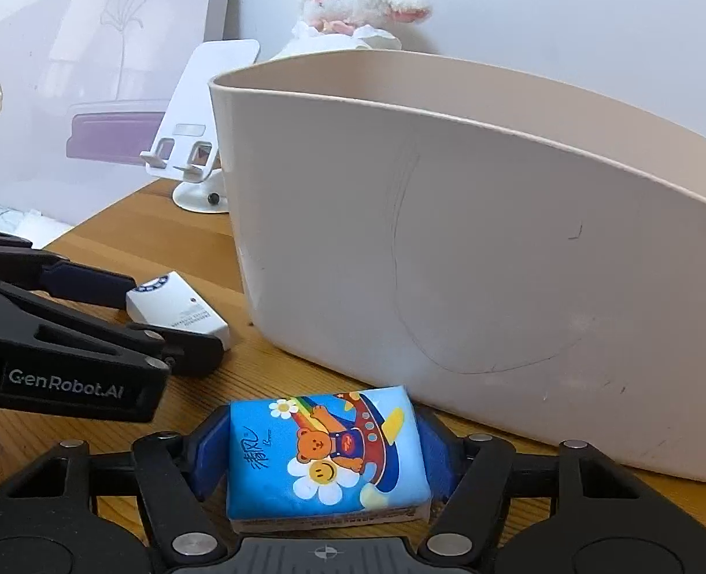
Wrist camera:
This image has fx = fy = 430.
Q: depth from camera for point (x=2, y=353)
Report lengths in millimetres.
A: 78mm
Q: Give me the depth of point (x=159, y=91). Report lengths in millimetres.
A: 564mm
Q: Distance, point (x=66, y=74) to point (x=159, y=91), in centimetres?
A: 28.8cm
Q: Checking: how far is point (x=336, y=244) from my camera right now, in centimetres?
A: 13.3cm
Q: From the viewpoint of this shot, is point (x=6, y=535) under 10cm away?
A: yep
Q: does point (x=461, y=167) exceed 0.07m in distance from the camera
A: yep
